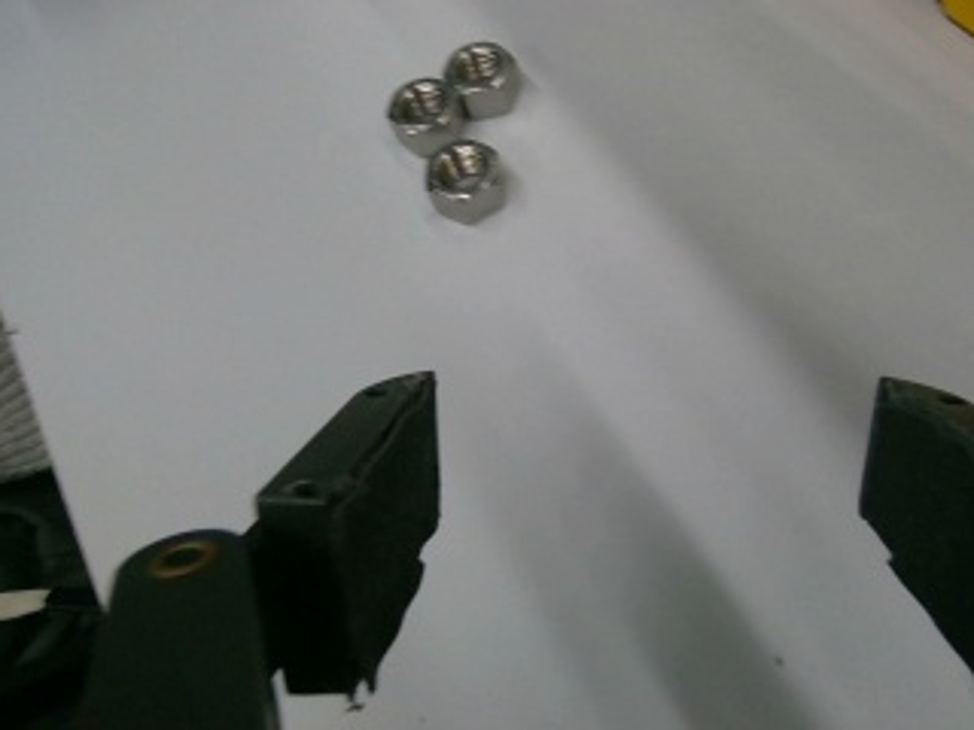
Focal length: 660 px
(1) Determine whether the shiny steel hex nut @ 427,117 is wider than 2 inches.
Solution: nope
